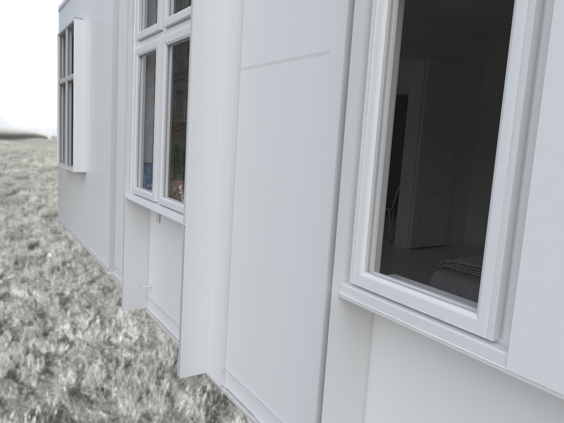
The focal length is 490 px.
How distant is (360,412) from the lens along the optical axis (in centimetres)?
157

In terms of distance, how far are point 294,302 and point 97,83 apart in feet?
11.9

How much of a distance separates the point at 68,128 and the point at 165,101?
3.24 metres

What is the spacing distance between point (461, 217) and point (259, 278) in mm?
5216

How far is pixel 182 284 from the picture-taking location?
2447 mm

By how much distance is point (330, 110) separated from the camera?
66.8 inches

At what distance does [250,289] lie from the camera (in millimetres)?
2197

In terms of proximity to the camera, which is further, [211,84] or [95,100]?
[95,100]

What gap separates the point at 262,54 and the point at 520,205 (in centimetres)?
137

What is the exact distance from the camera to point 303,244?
185 cm

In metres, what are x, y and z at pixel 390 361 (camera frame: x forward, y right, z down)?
(1.48, 0.33, 0.46)

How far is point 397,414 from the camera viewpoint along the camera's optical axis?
1.46 m

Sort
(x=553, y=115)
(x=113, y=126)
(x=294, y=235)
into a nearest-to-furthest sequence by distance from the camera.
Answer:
(x=553, y=115) < (x=294, y=235) < (x=113, y=126)

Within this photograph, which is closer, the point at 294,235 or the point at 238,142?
the point at 294,235

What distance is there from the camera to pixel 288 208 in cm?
193

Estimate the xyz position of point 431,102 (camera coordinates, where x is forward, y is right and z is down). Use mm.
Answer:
(5932, 1816, -1307)

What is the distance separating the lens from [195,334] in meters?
2.49

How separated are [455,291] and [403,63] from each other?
5.79 metres

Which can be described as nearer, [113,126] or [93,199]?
[113,126]

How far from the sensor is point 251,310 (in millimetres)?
2191

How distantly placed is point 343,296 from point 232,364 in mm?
1145

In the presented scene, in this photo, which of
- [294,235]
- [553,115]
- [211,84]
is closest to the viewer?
[553,115]

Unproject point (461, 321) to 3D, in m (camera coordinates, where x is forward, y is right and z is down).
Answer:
(1.10, 0.40, 0.25)
